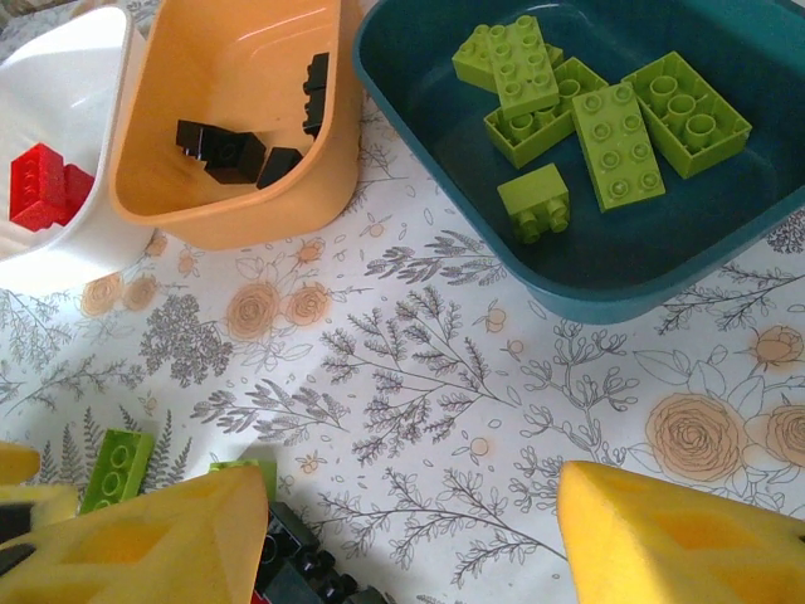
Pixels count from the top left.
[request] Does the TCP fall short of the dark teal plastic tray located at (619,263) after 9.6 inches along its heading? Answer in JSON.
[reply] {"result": false}
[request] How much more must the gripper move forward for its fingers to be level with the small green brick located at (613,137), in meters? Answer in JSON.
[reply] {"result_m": 0.198}
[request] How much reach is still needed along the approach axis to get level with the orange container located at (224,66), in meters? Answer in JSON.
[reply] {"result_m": 0.402}
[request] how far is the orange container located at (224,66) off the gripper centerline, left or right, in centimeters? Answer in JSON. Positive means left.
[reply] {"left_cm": 15.6}
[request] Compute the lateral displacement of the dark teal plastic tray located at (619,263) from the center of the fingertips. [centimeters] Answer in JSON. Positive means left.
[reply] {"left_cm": -11.1}
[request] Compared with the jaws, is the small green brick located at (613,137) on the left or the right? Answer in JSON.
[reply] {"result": "right"}
